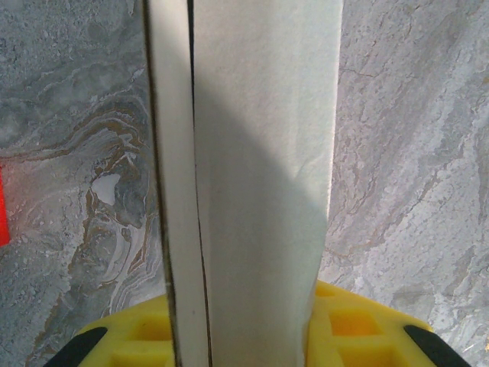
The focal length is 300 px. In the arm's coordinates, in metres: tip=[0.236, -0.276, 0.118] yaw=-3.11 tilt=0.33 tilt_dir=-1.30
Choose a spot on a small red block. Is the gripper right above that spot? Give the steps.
Small red block: at (4, 227)
Spot straight below the gripper: (252, 296)
Offset right in the image: about -0.178 m
Offset up in the image: about -0.007 m, ignoring height (the point only appears above the landing spot because of the viewpoint)
Image right, in the arm's axes = (cos(yaw), sin(yaw)) = (cos(-3.11), sin(-3.11)) = (-1.000, -0.032)
Image up, in the arm's axes = (-sin(yaw), cos(yaw)) = (0.032, -1.000)
Move = offset right * image right + offset up * image up = -0.178 * (-1.000, -0.032) + (-0.007) * (0.032, -1.000) = (0.178, 0.013) m
Goal = tip + move = (0.236, -0.276) + (0.178, 0.013) = (0.414, -0.263) m
Distance to move = sqrt(0.178^2 + 0.013^2) = 0.178 m
Lined up (within 0.02 m)? 0.178 >= 0.02, so no
